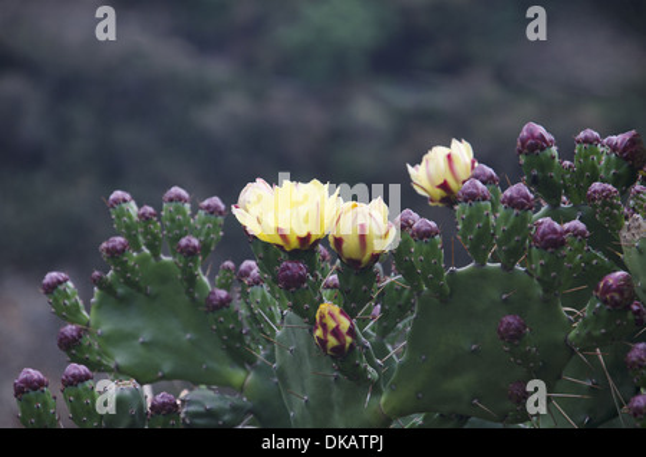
Need depth of the yellow cactus flower at (287, 211) from the camera.
about 75.8 cm
I'd like the distance from the camera to the green cactus pad at (475, 347).
about 76.9 cm
distance camera the yellow and red striped bud at (362, 233)
about 74.8 cm
the depth at the purple cactus fruit at (533, 140)?
about 81.5 cm
How far is point (455, 158) from me, looking through this camera?
about 85.9 cm
The yellow and red striped bud at (362, 233) and point (455, 158): distance?
about 14.5 cm
How far is point (119, 286) from where the picture was taken?
about 96.3 cm
